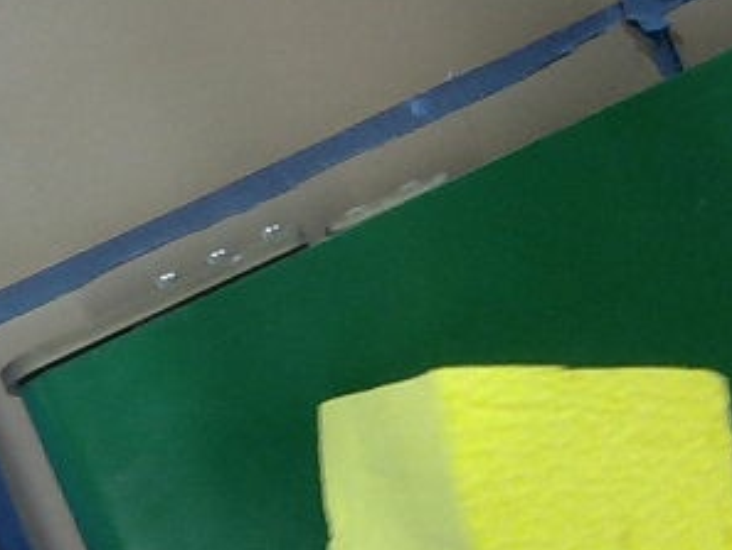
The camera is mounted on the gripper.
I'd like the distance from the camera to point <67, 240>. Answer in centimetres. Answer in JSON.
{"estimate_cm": 34.4}
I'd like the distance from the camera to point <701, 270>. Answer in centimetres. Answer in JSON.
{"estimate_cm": 27.3}
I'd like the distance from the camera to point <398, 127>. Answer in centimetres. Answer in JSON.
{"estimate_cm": 35.3}
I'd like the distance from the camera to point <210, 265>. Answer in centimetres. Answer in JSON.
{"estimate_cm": 34.4}
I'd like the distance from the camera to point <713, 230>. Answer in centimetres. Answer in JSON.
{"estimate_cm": 27.5}
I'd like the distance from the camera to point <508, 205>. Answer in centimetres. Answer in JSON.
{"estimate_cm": 27.6}
